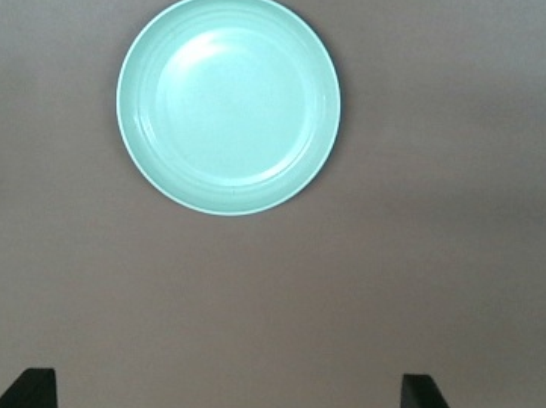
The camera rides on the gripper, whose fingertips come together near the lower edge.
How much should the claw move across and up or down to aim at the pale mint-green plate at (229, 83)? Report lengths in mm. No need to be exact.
Shift it 24 millimetres left and 121 millimetres up.

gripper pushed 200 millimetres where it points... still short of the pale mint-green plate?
yes

